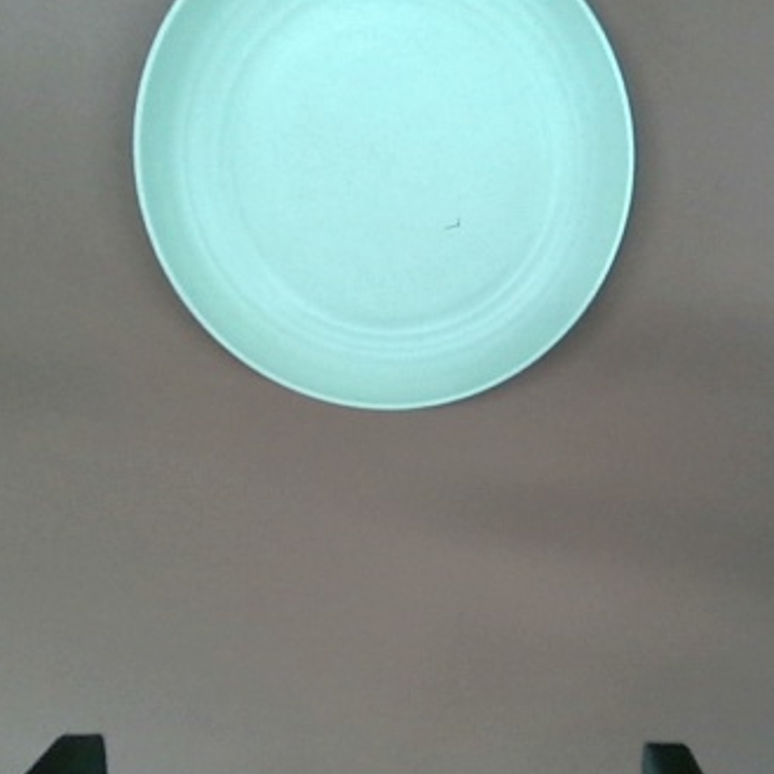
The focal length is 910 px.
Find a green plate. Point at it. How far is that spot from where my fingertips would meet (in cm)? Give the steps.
Where the fingertips would meet: at (382, 758), depth ~ 16.4 cm
Green plate: at (385, 151), depth ~ 42.6 cm
Forward = object depth - fingertip depth = 42.6 - 16.4 = 26.2 cm
Right of the fingertips ~ -1.6 cm
Down from the fingertips ~ -19.0 cm
Distance = sqrt(forward**2 + right**2 + down**2) = sqrt(26.2**2 + (-1.6)**2 + (-19.0)**2) = 32.4 cm
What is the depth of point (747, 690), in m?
0.527
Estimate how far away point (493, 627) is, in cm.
51.9
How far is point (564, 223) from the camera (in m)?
0.431
